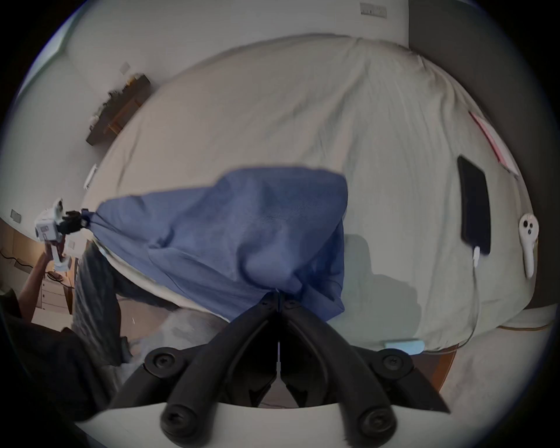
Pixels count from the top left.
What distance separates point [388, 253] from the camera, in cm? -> 16.1
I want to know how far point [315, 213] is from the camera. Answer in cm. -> 14.4
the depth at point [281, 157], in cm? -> 23.0
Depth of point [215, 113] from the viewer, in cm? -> 32.5
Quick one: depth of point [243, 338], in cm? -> 6.1
